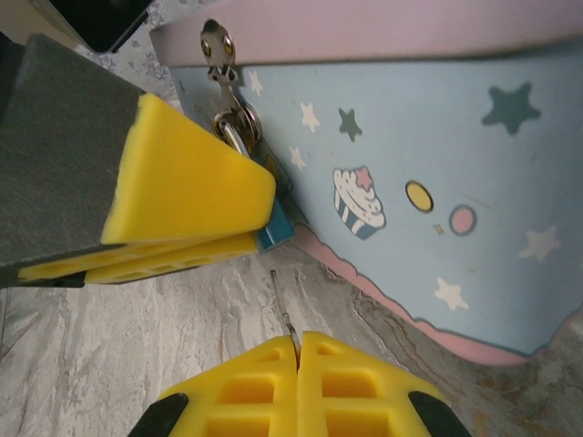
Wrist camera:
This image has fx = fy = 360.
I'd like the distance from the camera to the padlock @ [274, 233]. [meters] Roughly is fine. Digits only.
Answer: 0.11
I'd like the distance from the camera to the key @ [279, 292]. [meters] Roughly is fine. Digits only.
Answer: 0.20
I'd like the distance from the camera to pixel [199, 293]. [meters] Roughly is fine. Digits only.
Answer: 0.24
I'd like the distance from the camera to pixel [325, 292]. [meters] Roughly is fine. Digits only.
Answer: 0.18
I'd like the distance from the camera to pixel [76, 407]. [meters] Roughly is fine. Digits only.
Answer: 0.23
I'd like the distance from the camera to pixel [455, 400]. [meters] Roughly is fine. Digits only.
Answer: 0.13
